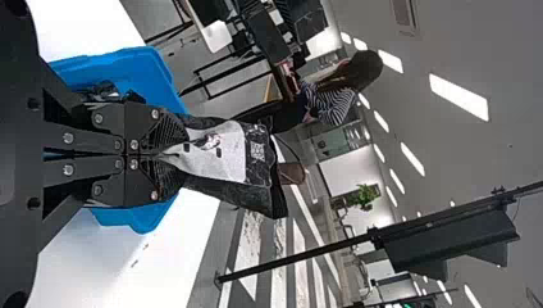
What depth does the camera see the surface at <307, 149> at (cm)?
About 679.6 cm.

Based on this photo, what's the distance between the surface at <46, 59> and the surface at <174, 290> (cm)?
About 41.6 cm.

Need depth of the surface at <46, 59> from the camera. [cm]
Around 40.6 cm.

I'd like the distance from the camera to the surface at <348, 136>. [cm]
The surface at <348, 136> sits about 662.3 cm away.

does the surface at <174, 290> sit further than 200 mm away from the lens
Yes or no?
Yes

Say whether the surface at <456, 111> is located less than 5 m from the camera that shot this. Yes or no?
Yes

